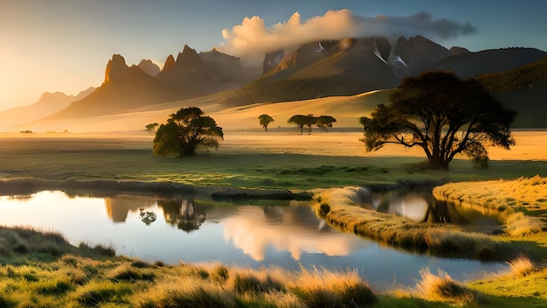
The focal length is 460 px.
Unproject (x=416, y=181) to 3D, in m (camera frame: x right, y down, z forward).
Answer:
(15.12, 2.91, 48.88)

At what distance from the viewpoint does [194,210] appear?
35.9m

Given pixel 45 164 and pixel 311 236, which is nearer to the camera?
pixel 311 236

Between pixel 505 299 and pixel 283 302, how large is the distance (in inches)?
227

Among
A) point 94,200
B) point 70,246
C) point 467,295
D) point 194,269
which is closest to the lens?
point 467,295

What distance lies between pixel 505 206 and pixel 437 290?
23.1 meters

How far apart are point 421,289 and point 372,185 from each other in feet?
110

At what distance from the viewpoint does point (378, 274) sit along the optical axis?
718 inches

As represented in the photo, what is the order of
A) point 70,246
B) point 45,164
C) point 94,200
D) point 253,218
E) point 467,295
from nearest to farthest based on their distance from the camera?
1. point 467,295
2. point 70,246
3. point 253,218
4. point 94,200
5. point 45,164

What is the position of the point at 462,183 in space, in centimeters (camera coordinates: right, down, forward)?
(1844, 285, 4500)

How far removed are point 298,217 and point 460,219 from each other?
10858 mm

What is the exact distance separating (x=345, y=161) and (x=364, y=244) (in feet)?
143

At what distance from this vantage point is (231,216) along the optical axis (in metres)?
33.0

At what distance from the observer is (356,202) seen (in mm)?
37125

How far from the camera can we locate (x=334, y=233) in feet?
87.7

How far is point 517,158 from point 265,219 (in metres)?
50.6

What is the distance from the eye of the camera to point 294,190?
42.7m

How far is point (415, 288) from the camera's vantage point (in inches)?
587

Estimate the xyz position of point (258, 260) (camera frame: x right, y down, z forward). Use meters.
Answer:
(-0.70, 4.86, 21.16)

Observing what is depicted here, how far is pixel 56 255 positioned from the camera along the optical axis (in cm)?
1875

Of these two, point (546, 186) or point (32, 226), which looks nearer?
point (32, 226)

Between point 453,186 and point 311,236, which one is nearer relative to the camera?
point 311,236

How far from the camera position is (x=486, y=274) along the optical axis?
1691cm
